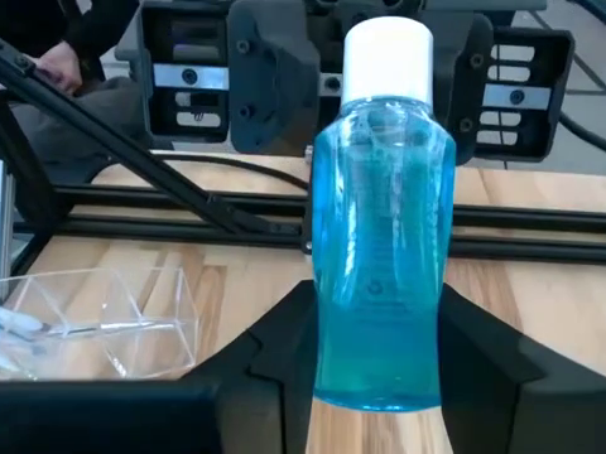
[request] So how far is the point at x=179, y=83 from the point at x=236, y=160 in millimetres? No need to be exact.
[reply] 424 mm
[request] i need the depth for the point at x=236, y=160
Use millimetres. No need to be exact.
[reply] 598 mm
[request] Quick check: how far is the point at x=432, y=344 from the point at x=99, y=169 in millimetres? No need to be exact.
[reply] 591 mm
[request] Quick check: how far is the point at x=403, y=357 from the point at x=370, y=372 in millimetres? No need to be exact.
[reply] 8 mm
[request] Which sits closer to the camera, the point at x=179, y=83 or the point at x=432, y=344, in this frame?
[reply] The point at x=432, y=344
